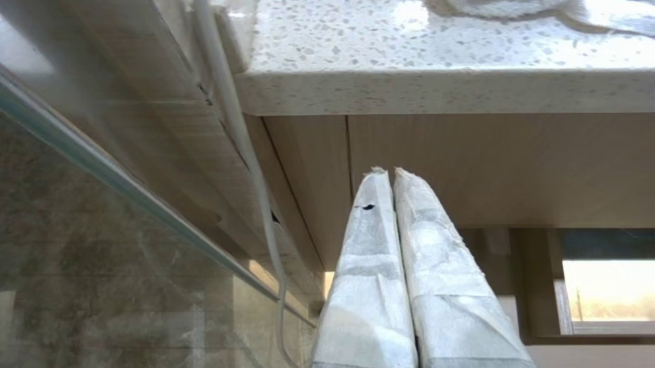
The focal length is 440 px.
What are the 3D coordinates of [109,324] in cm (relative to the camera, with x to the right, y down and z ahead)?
(-44.1, 28.4, 88.0)

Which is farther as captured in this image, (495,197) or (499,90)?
(495,197)

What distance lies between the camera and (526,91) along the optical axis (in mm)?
215

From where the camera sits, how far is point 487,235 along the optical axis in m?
0.695

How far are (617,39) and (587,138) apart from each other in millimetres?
94

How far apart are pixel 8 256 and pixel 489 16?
1083 mm

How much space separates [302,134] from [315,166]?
0.173 ft

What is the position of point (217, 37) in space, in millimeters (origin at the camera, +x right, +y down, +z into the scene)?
(-46, -60, 183)

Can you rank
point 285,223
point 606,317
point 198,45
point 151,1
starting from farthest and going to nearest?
1. point 606,317
2. point 285,223
3. point 198,45
4. point 151,1

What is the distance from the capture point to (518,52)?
20.7 cm

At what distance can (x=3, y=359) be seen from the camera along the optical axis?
86.6 cm

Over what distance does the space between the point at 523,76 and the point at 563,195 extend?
24.6cm

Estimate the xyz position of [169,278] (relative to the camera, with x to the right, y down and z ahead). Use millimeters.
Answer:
(-333, 198, 912)

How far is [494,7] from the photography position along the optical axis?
21.0 cm

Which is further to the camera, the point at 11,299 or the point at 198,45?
the point at 11,299

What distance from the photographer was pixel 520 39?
0.686 feet

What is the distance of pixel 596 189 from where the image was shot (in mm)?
387

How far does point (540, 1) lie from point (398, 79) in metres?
0.078

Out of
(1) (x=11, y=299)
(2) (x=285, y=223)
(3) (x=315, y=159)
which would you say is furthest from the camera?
(1) (x=11, y=299)

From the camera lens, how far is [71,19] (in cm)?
15.3

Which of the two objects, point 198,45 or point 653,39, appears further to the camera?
point 653,39

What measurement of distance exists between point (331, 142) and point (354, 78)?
3.59 inches

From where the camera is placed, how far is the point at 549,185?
1.242 ft
